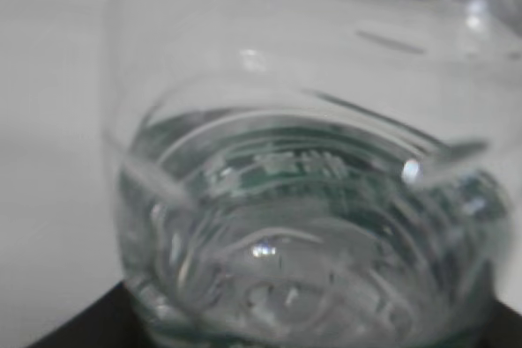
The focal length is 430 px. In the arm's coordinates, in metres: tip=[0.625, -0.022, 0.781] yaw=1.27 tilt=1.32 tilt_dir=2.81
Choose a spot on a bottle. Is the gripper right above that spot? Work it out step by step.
Bottle: at (309, 227)
Spot straight below the gripper: (275, 344)
Gap right in the image ≈ 0.015 m
Gap up in the image ≈ 0.054 m
Image right, in the arm's axes = (cos(yaw), sin(yaw)) = (cos(1.27), sin(1.27)) = (0.296, 0.955)
Image up, in the arm's axes = (-sin(yaw), cos(yaw)) = (-0.955, 0.296)
Move = gap right · image right + gap up · image up = 0.015 · (0.296, 0.955) + 0.054 · (-0.955, 0.296) = (-0.047, 0.030) m
Target = tip + move = (0.625, -0.022) + (-0.047, 0.030) = (0.578, 0.008) m
Distance to move = √((-0.047)² + 0.030²) = 0.056 m
Lined up (within 0.02 m)? 0.056 ≥ 0.02, so no
